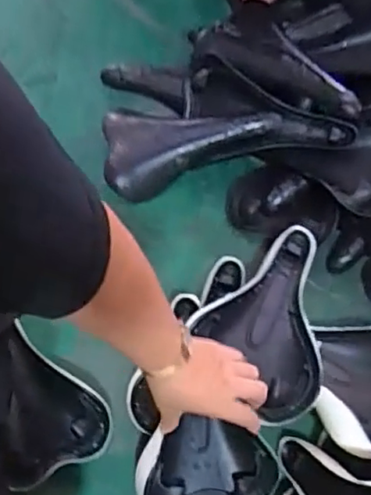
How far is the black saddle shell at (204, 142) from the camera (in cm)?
86.0
